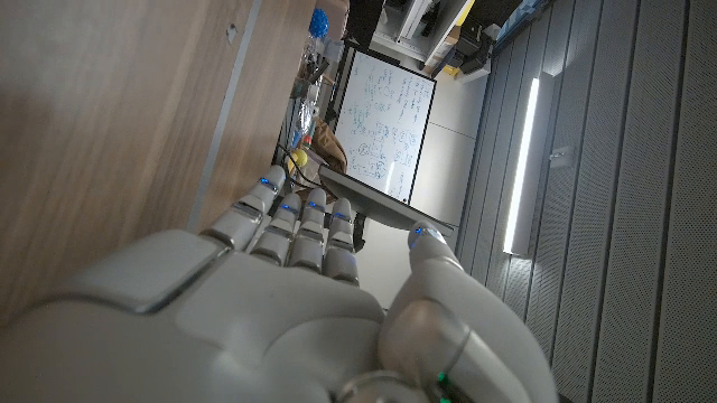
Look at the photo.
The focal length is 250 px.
the surface at x=241, y=95 z-depth: 0.3 m
the surface at x=359, y=62 z-depth: 2.1 m
the surface at x=503, y=244 z-depth: 1.9 m
the surface at x=634, y=366 z-depth: 1.0 m
the surface at x=517, y=16 z-depth: 2.2 m
the surface at x=561, y=162 z-depth: 1.6 m
spatial distance the surface at x=503, y=244 to the surface at x=241, y=95: 2.1 m
the surface at x=100, y=189–the surface at x=634, y=366 distance: 1.7 m
